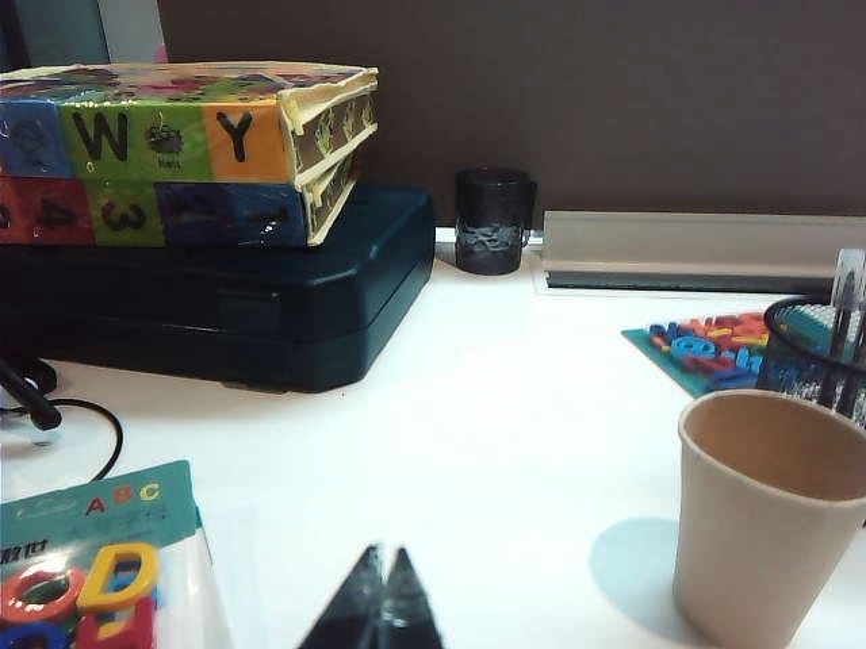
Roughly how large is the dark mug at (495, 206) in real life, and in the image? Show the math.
Physical size ≈ 11.7 cm
Edges: (495, 168), (495, 273)
Size in pixels = 273 − 168 = 105 px
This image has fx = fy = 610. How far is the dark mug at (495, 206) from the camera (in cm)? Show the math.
Depth = focal length × physical size ÷ size in pixels = 610 × 11.7 ÷ 105 = 68.0 cm
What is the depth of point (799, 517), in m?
0.219
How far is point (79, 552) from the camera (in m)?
0.271
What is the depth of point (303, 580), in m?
0.298
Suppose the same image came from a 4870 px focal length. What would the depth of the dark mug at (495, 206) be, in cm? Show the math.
Depth = focal length × physical size ÷ size in pixels = 4870 × 11.7 ÷ 105 = 542.7 cm
